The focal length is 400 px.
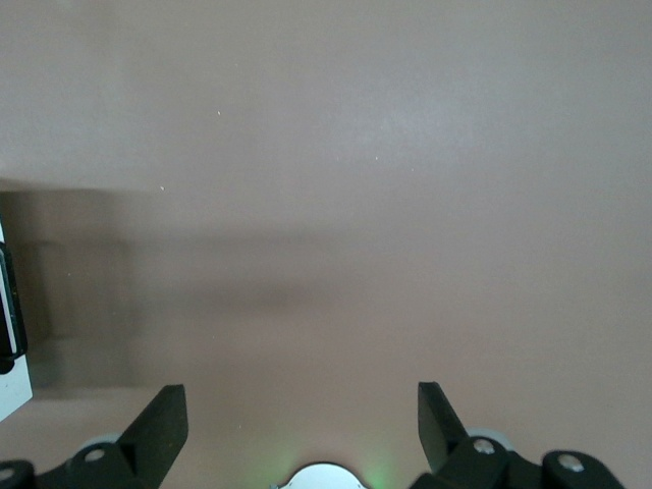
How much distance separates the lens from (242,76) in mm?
604

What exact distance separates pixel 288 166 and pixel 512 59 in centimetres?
37.2

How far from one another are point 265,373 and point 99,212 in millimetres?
394

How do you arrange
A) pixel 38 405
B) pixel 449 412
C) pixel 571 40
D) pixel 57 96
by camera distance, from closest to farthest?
pixel 449 412 → pixel 571 40 → pixel 57 96 → pixel 38 405

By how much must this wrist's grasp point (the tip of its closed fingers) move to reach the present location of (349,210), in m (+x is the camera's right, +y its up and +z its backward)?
(0.045, 0.117, -0.471)

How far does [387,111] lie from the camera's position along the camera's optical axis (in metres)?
0.60

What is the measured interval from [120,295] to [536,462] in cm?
78.3

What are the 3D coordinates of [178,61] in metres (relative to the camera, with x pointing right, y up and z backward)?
(-0.231, 0.285, -0.604)

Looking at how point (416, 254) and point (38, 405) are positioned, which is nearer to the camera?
point (416, 254)

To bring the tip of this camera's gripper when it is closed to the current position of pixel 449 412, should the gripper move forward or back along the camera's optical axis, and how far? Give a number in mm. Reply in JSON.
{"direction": "back", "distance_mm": 40}

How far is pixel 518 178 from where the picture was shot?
613mm

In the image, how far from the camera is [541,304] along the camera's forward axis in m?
0.65

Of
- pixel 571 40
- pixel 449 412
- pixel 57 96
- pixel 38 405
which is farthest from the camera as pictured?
pixel 38 405

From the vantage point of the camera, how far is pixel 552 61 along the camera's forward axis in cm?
57.9

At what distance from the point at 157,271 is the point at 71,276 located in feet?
0.51

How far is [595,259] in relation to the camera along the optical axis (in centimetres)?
63.1

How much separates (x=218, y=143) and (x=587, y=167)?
577mm

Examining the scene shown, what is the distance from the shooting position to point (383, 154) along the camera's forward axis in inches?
24.24

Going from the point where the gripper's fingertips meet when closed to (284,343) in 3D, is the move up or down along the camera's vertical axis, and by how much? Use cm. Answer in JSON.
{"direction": "down", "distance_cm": 11.0}

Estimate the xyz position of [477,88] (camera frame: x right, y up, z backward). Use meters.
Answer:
(0.224, 0.238, -0.591)

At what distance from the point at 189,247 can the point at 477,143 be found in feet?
1.61

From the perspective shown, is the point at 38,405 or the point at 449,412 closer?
the point at 449,412

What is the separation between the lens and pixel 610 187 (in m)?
0.61

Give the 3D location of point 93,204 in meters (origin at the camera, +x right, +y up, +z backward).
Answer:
(-0.393, 0.070, -0.653)

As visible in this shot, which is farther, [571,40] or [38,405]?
[38,405]

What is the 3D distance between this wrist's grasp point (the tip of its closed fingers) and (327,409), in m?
0.59

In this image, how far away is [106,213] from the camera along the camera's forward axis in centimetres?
65.5
